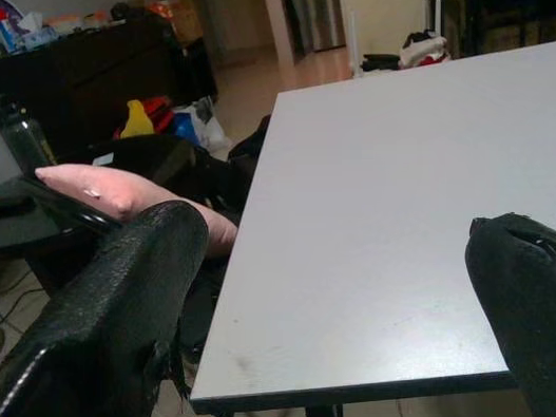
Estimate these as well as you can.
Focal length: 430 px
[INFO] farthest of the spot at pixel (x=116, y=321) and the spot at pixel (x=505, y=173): The spot at pixel (x=505, y=173)
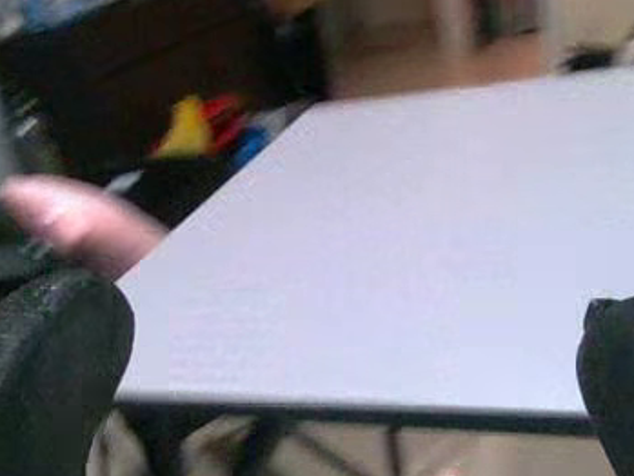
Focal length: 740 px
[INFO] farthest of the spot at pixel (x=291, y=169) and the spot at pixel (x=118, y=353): The spot at pixel (x=291, y=169)
